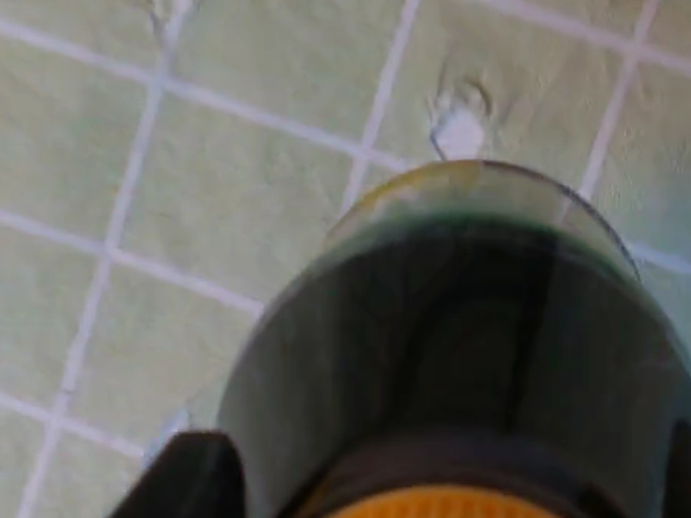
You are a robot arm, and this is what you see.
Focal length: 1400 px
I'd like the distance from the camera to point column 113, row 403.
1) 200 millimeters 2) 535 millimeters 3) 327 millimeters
3) 327 millimeters
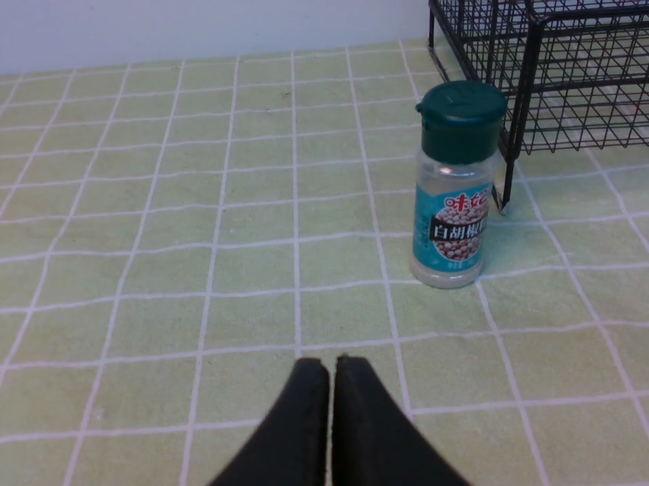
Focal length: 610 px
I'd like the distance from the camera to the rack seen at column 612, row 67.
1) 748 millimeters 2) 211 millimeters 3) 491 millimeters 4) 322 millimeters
3) 491 millimeters
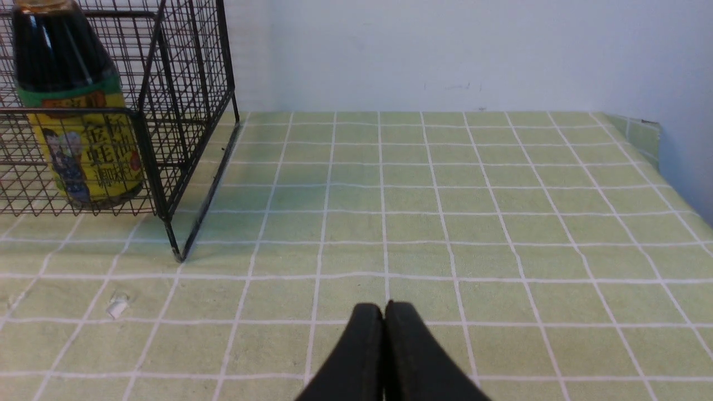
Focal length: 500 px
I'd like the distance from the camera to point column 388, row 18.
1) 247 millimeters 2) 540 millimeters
2) 540 millimeters
